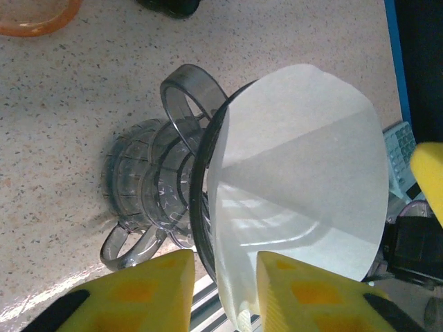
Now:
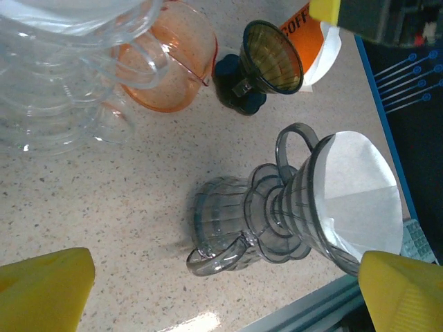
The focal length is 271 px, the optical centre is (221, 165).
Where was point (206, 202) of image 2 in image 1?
[118, 167]
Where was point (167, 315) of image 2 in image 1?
hidden
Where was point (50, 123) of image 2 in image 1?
out of view
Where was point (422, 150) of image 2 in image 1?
[431, 33]
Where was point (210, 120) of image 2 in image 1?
[121, 35]
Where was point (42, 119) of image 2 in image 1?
out of view
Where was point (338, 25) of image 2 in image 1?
out of view
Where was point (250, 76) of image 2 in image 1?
out of view
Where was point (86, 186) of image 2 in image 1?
out of view
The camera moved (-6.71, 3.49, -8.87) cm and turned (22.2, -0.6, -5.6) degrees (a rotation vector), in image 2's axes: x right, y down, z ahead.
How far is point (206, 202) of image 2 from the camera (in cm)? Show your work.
Same point in image 1: (118, 167)
Lens distortion: small
Corrected for the turn = (118, 167) rotated by (-22.2, 0.6, 5.6) degrees = (109, 266)
Shift in x = 109 - 206 = -97 px
Pixels from centre = 109 - 221 = -112 px
Depth = (focal length * move right - pixels from centre * move ahead) / shift = (271 * (-6.71) - (-112) * (-8.87)) / (-97) = (-1818.41 - 993.44) / (-97) = -2811.85 / (-97) = 29.0 cm
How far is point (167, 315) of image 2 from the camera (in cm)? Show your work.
Same point in image 1: hidden, so can't triangulate
Depth ≈ 26.8 cm
